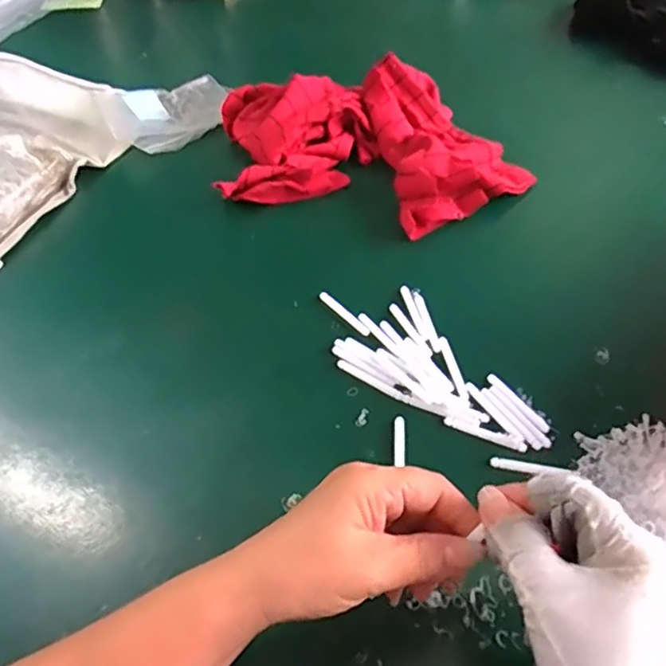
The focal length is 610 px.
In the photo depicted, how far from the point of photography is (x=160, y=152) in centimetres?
66.9

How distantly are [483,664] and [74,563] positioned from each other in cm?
26.2

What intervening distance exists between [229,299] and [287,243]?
85mm

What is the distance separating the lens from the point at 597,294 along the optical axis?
1.760 ft

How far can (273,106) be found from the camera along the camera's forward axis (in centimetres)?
63.4

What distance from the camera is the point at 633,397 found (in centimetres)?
45.0

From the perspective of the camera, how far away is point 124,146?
675 millimetres

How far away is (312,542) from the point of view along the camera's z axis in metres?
0.300

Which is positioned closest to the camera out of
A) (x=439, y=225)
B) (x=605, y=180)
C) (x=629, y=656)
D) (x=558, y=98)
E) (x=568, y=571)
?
(x=629, y=656)

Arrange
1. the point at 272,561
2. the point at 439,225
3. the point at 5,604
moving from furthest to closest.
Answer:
1. the point at 439,225
2. the point at 5,604
3. the point at 272,561

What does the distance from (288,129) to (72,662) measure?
0.485 meters

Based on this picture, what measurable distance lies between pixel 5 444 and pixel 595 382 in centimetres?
44.5

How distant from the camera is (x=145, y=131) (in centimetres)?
68.4

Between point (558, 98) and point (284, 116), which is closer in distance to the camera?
point (284, 116)

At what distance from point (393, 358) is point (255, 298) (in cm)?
13.6

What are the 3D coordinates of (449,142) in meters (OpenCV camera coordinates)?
(0.120, -0.197, 0.631)

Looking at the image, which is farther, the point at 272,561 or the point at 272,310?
the point at 272,310

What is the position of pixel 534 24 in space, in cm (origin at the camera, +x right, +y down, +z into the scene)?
(27.3, -41.7, 82.7)

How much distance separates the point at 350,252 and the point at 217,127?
251 millimetres

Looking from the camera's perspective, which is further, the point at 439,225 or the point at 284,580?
the point at 439,225

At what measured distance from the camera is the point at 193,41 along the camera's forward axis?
94.5 centimetres

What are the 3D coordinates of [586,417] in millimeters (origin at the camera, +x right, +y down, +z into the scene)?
(183, 61, 441)

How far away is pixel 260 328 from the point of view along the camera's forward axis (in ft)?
1.680
